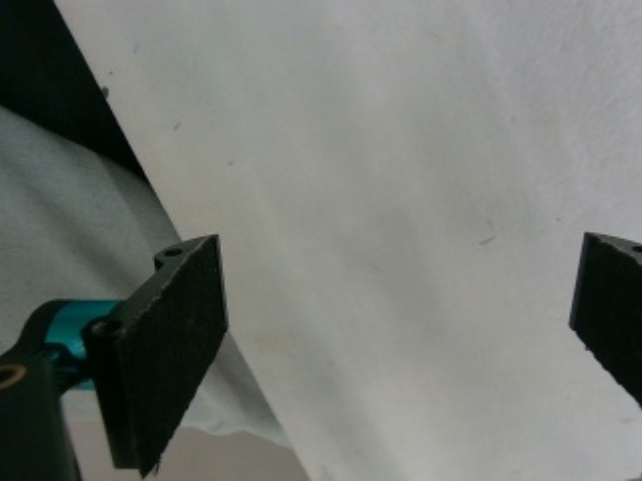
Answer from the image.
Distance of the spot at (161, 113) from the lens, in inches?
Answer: Roughly 6in.
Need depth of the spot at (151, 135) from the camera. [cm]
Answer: 16cm from the camera.
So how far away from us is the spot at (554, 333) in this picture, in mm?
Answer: Roughly 153mm.
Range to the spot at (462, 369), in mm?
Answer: Looks like 165mm.
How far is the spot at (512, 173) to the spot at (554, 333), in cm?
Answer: Approximately 6cm.
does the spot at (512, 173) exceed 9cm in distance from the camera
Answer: yes
